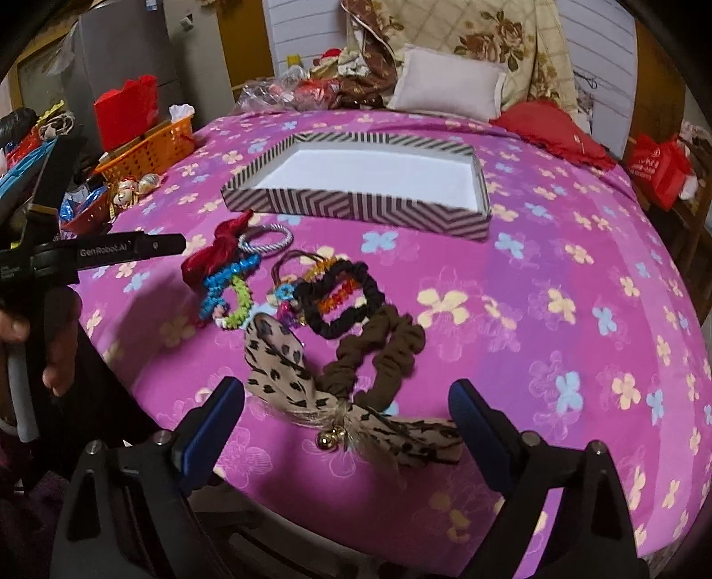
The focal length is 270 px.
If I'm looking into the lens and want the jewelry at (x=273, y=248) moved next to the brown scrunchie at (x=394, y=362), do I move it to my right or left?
left
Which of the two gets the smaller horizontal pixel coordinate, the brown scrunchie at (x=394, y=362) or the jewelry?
the jewelry
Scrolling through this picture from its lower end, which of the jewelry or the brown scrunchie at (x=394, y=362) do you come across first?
the brown scrunchie
